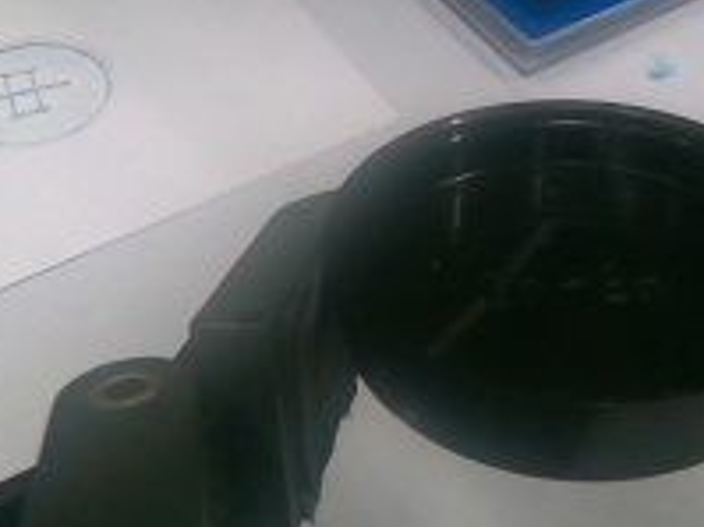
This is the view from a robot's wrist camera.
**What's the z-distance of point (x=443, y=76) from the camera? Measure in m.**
Around 0.229 m

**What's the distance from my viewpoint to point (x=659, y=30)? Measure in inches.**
Around 9.6 in

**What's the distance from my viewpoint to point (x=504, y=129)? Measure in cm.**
Around 11.9 cm

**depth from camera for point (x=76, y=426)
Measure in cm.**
Around 7.0 cm

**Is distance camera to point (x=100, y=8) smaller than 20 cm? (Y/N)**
N

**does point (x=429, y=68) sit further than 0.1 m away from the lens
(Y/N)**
Y

